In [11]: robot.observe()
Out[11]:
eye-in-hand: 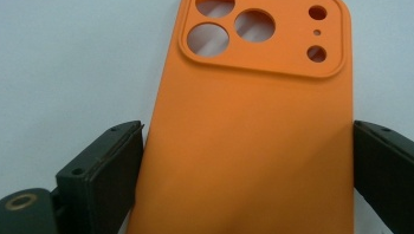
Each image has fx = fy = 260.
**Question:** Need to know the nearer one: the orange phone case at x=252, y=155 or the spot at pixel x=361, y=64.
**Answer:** the orange phone case at x=252, y=155

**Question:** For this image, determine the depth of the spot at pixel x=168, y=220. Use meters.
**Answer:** 0.079 meters

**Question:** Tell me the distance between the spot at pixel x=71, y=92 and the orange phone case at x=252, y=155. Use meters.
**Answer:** 0.086 meters

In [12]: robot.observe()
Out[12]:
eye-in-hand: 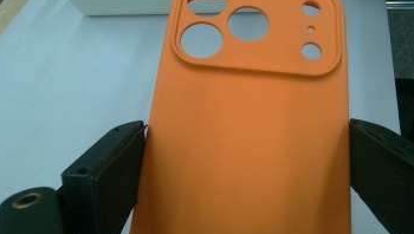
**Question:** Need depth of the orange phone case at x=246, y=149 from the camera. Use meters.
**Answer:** 0.086 meters

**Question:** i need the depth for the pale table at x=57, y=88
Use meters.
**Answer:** 0.307 meters

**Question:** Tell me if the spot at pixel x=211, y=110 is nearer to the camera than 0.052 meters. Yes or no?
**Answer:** no

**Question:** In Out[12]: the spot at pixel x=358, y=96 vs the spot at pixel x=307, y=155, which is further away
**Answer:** the spot at pixel x=358, y=96

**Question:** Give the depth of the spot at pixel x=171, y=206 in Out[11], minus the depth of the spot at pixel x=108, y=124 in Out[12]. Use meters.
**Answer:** -0.186 meters

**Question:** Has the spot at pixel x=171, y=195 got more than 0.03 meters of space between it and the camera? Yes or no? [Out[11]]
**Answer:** yes

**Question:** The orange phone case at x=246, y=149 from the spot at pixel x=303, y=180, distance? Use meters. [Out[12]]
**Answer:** 0.021 meters

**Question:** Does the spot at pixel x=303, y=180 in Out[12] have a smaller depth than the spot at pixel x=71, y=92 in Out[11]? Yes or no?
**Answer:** yes

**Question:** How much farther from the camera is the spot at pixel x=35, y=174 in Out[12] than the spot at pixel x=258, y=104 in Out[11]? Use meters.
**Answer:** 0.169 meters

